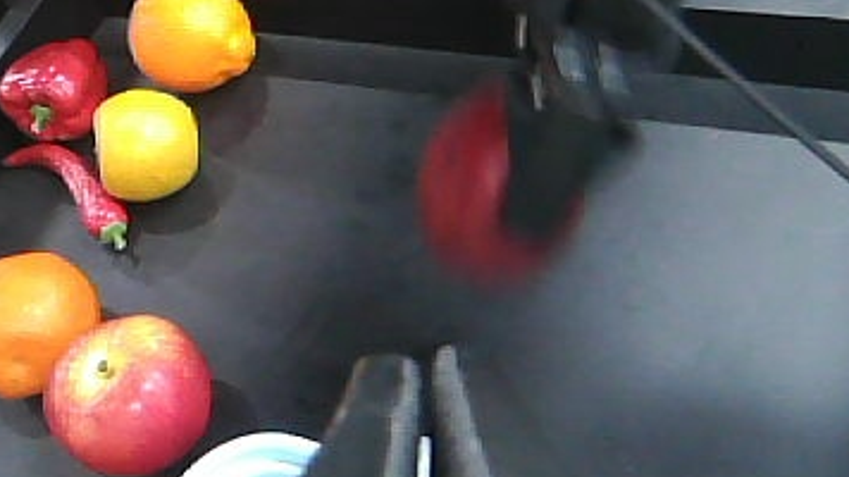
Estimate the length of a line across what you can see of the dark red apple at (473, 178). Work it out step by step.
Physical size ≈ 7.7 cm
Edge pixels: (441, 124), (531, 273)
Size in the image = sqrt((531 - 441)^2 + (273 - 124)^2) = 174 px
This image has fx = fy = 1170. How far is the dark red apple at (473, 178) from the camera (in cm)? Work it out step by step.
Distance from the camera = focal length * physical size / size in the image = 1170 * 7.7 / 174 = 51.8 cm
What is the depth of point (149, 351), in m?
0.70
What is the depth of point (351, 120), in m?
0.90
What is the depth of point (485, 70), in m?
0.89
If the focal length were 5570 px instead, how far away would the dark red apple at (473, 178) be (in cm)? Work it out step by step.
Distance from the camera = focal length * physical size / size in the image = 5570 * 7.7 / 174 = 246.5 cm
